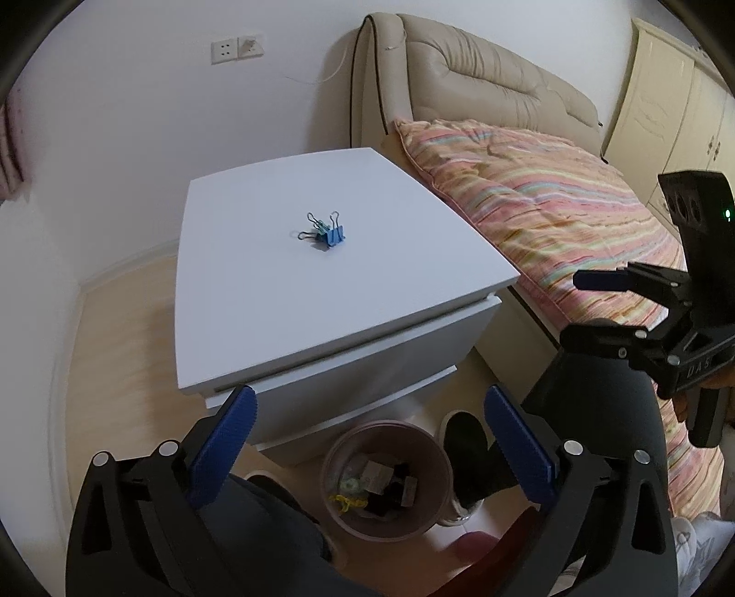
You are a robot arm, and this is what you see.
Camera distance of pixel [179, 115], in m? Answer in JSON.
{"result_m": 0.584}
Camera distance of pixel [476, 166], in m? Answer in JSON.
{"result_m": 0.616}
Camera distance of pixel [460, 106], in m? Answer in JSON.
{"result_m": 0.690}
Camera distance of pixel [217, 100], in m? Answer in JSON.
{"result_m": 0.619}
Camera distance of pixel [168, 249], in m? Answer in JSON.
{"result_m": 0.912}
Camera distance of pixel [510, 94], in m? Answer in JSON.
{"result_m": 0.735}
